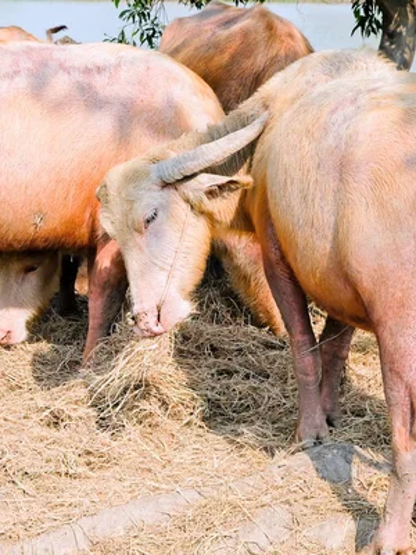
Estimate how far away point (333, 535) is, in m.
4.293
